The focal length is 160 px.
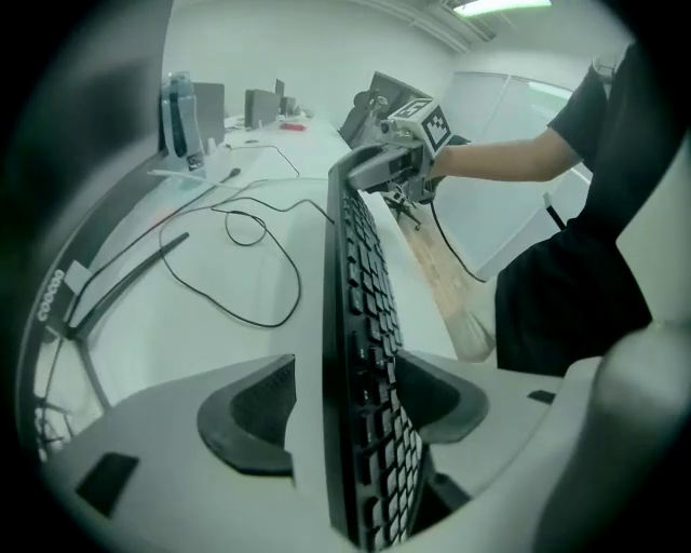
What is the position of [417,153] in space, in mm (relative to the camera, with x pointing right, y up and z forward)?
(100, 169, 185)

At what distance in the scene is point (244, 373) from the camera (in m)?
0.068

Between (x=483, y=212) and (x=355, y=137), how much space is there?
1.993 meters

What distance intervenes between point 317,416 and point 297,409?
19 mm

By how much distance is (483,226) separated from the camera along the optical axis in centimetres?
179.9

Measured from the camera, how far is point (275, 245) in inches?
8.62

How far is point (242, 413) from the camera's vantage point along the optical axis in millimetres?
52

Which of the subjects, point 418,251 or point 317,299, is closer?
point 317,299

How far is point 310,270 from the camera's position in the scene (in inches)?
8.27

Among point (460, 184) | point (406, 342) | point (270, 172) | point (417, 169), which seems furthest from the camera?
point (460, 184)

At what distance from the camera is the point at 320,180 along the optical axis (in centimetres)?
38.7

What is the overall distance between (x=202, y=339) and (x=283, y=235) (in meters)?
0.172

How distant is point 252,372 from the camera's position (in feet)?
0.231

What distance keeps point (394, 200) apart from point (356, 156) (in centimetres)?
223.4

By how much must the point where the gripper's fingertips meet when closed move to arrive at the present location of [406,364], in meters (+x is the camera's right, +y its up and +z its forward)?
(0.031, -0.003, -0.018)

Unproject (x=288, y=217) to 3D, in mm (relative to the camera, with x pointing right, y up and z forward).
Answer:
(-97, 100, 263)

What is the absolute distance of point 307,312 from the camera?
17.4 centimetres

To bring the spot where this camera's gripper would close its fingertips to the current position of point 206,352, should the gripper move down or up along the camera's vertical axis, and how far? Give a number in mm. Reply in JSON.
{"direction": "down", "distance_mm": 20}

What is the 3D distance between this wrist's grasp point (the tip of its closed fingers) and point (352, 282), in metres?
0.051

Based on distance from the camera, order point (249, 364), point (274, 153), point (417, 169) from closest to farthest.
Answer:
1. point (249, 364)
2. point (417, 169)
3. point (274, 153)

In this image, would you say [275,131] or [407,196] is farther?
[275,131]

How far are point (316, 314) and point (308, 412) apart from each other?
0.317 feet

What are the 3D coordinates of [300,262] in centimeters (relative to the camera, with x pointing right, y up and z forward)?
(-5.9, 1.7, 21.3)

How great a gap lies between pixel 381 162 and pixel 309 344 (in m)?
0.233

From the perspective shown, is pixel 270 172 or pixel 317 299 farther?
pixel 270 172

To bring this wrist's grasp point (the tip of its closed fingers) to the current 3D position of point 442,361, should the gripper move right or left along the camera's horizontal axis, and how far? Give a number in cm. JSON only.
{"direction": "right", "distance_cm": 4.9}

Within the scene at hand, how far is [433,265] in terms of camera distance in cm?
174.5
